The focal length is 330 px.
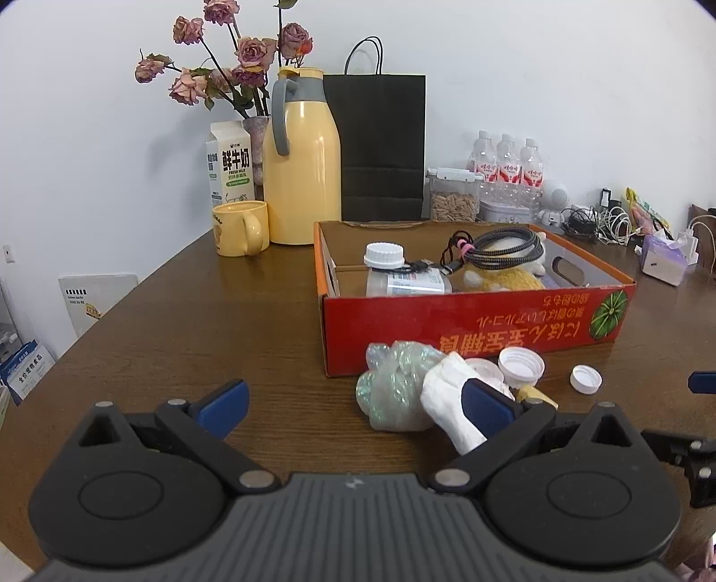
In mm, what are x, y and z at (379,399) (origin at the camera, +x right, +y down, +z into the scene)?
(15, 61, 198)

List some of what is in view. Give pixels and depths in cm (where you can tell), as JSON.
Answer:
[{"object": "white cloth", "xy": [448, 403], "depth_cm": 16.4}, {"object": "red cardboard box", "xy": [475, 325], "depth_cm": 24.8}, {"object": "coiled cable", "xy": [501, 246]}, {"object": "loose white cap", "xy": [586, 379], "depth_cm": 22.9}, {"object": "white-capped bottle", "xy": [401, 278], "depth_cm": 32.5}, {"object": "yellow thermos", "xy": [302, 179], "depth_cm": 51.8}]

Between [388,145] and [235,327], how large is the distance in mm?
486

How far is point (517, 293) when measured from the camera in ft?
0.785

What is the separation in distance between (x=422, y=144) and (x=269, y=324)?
19.21 inches

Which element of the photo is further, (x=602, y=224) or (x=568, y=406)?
(x=602, y=224)

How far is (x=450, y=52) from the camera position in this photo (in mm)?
605

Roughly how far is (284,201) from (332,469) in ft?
1.484

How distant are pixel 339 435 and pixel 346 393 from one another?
4.2cm

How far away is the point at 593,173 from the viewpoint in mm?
708

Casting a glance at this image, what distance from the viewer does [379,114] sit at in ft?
1.952

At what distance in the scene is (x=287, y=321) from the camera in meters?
0.340

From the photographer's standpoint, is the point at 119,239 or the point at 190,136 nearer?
the point at 190,136

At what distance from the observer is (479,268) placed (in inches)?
12.85

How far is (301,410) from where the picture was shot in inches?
9.01

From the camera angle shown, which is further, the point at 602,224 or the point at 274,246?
the point at 602,224

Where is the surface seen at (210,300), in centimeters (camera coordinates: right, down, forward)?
(-17.7, 0.1, 38.3)

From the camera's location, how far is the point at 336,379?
259 mm
